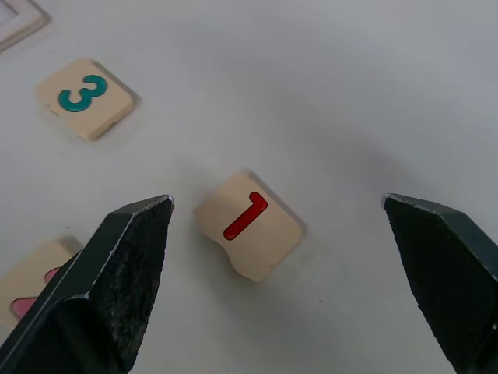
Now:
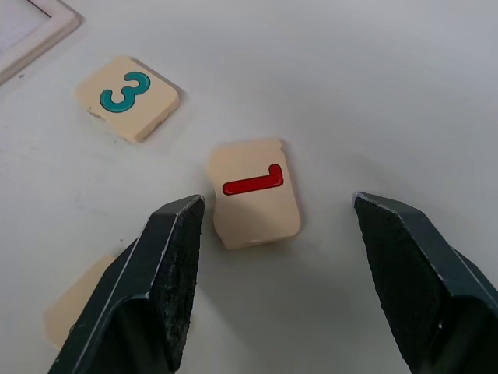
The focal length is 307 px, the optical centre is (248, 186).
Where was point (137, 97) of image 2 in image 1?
[93, 99]
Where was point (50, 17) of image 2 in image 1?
[18, 14]
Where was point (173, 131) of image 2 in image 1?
[126, 132]
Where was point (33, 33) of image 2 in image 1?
out of view
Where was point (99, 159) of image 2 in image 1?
[54, 153]
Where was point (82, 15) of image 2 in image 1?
[49, 15]
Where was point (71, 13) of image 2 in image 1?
[38, 12]
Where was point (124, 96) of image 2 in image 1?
[81, 97]
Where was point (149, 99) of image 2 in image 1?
[104, 102]
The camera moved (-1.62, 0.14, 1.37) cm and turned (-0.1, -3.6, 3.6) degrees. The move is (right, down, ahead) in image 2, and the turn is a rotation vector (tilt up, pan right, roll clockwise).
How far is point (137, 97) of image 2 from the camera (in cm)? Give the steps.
In image 1: (93, 99)
Lens distortion: small
With the camera's turn undone = (93, 99) rotated by (0.1, 3.6, -3.6) degrees = (111, 110)
Shift in x = 111 - 137 = -26 px
Pixels from centre = 111 - 248 = -137 px
Depth = (focal length × move right - pixels from centre × move ahead) / shift = (307 × (-1.62) - (-137) × 1.37) / (-26) = (-497.34 - (-187.69)) / (-26) = -309.65 / (-26) = 11.9 cm
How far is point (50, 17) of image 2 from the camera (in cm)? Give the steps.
In image 1: (18, 14)
Lens distortion: small
With the camera's turn undone = (18, 14) rotated by (0.1, 3.6, -3.6) degrees = (37, 34)
Shift in y = 34 - 17 = 17 px
Pixels from centre = 34 - 186 = -152 px
Depth = (focal length × move down - pixels from centre × move ahead) / shift = (307 × 0.14 - (-152) × 1.37) / 17 = (42.98 - (-208.24)) / 17 = 251.22 / 17 = 14.8 cm
